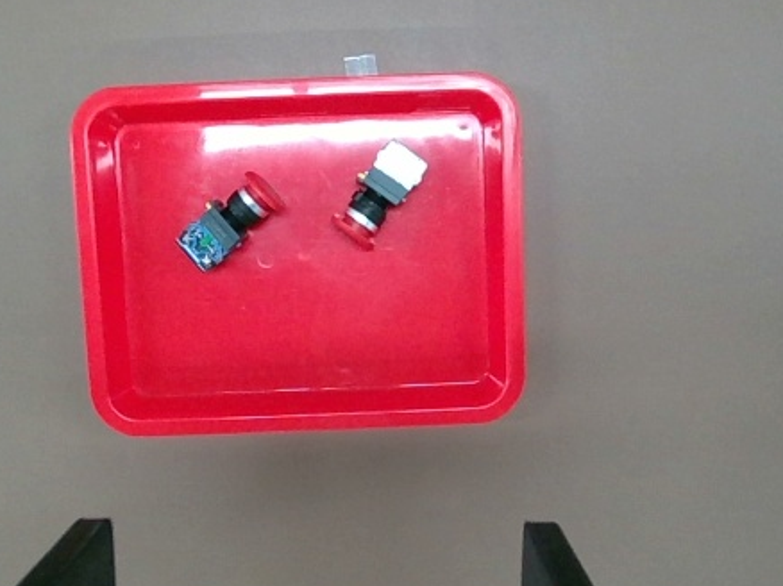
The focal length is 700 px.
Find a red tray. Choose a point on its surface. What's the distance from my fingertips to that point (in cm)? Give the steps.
Where the fingertips would meet: pixel (321, 535), depth ~ 16.4 cm
Red tray: pixel (313, 333), depth ~ 55.1 cm
Ahead = object depth - fingertip depth = 55.1 - 16.4 = 38.7 cm
Right of the fingertips ~ -3.0 cm
Down from the fingertips ~ -1.5 cm
Total distance = sqrt(ahead**2 + right**2 + down**2) = sqrt(38.7**2 + (-3.0)**2 + (-1.5)**2) = 38.8 cm
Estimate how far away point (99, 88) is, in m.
0.532
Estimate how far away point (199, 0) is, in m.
0.525
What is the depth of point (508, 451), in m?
0.562
